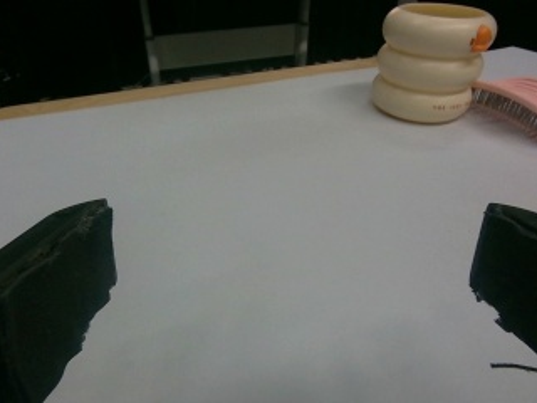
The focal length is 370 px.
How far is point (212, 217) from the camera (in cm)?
25.1
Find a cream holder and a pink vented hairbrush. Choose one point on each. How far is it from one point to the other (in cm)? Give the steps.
Cream holder: pixel (440, 34), depth ≈ 31.7 cm
Pink vented hairbrush: pixel (536, 103), depth ≈ 33.3 cm
Difference across the image ≈ 11.1 cm
Depth difference = 33.3 - 31.7 = 1.6 cm
Distance = √(difference across the image² + depth difference²) = √(11.1² + 1.6²) = 11.2 cm
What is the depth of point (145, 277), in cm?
20.7
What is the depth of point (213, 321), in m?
0.185
